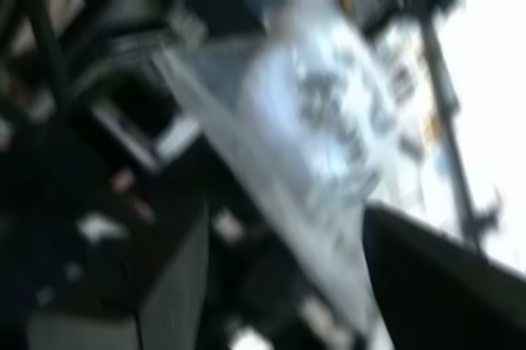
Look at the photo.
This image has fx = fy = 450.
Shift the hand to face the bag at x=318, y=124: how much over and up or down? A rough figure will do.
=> 11mm to the right, then 16mm up
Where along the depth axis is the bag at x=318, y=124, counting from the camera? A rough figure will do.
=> 130mm
